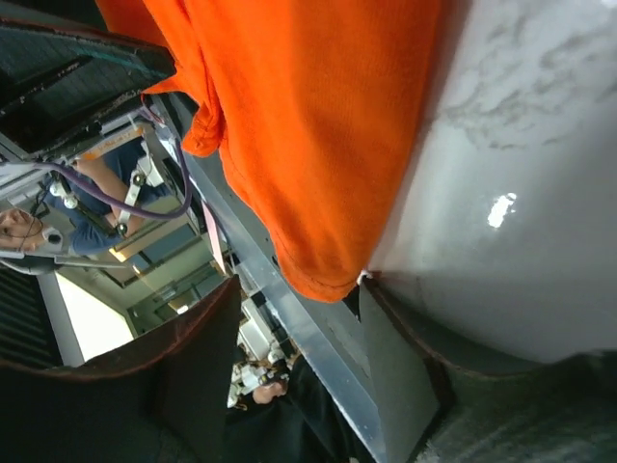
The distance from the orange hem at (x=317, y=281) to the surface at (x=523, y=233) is 8.5 centimeters.
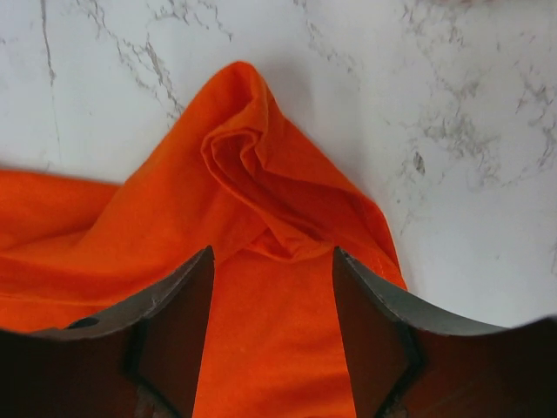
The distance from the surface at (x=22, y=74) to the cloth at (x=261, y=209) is 19.4 centimeters.
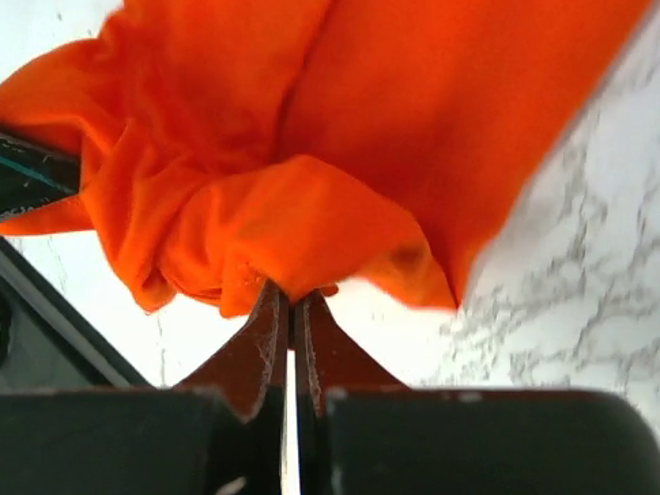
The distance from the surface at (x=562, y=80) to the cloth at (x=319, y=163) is 7.6 centimeters.
